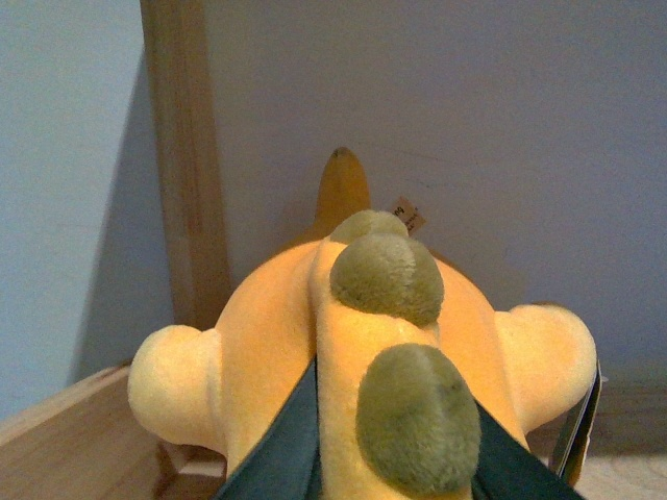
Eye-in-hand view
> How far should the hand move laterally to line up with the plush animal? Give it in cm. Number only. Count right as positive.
0.7
